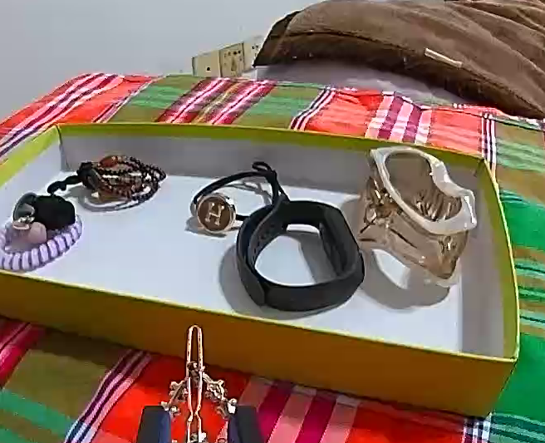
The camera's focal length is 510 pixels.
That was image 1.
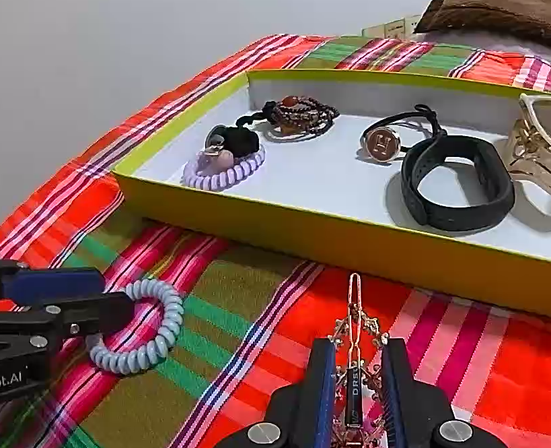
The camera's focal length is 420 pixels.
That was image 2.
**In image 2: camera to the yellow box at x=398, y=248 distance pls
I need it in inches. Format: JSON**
{"value_in": 6.1}

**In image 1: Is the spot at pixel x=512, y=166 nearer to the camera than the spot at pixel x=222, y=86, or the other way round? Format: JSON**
{"value": "spot at pixel x=512, y=166"}

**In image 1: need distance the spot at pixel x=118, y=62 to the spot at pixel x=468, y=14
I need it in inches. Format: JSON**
{"value_in": 29.8}

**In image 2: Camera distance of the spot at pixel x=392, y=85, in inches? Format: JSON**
{"value_in": 10.6}

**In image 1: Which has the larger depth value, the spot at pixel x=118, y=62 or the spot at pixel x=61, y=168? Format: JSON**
{"value": "spot at pixel x=118, y=62"}

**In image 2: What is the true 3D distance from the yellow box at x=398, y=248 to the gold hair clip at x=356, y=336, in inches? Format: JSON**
{"value_in": 1.7}

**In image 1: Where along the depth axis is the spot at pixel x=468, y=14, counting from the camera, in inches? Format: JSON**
{"value_in": 24.3}

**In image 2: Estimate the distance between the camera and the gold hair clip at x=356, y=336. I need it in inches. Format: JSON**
{"value_in": 5.1}

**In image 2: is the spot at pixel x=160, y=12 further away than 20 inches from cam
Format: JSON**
{"value": true}

